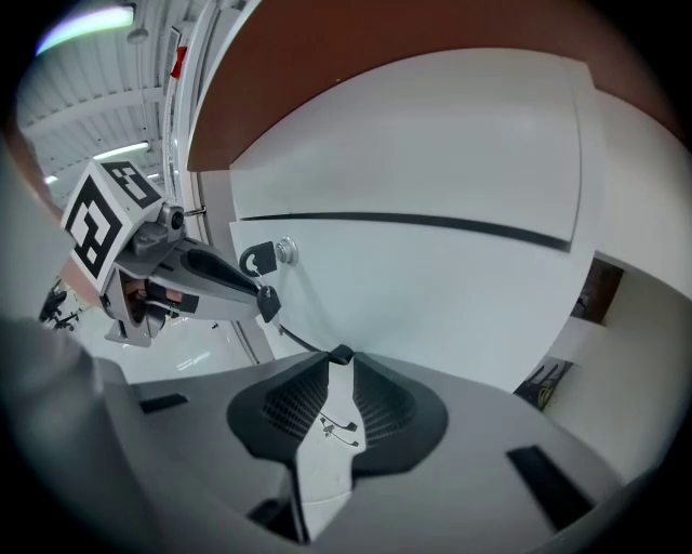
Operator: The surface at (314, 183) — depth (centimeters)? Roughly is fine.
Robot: 10
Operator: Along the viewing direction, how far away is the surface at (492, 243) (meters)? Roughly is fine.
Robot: 0.05
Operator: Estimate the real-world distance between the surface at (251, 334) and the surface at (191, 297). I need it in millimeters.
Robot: 561
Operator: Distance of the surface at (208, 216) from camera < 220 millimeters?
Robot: No.
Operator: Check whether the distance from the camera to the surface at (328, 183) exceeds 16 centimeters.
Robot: No.
